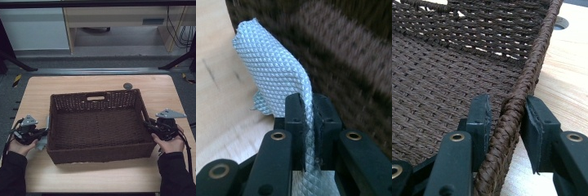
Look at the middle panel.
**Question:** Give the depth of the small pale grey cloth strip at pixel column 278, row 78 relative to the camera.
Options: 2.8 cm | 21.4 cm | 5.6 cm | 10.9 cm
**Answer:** 10.9 cm

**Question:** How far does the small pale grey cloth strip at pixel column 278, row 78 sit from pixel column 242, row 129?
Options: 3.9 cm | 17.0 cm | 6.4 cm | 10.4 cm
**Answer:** 6.4 cm

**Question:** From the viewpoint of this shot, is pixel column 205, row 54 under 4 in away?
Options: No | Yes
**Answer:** No

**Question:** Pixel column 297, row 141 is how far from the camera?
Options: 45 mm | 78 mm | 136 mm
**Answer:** 78 mm

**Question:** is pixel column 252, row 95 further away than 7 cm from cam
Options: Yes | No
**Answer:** Yes

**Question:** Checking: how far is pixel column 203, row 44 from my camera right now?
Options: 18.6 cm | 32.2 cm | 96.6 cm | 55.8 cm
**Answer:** 18.6 cm

